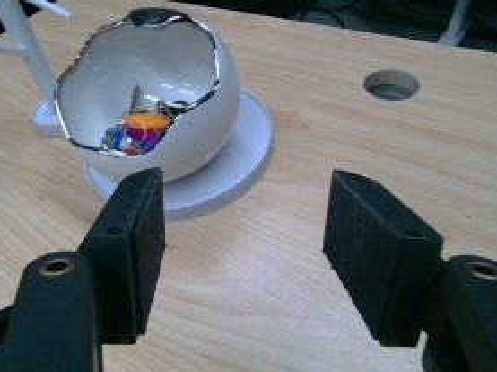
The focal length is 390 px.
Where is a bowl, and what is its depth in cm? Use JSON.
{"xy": [148, 85], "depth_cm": 34.7}
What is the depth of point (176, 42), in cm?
31.4
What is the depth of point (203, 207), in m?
0.296
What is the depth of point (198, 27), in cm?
27.6
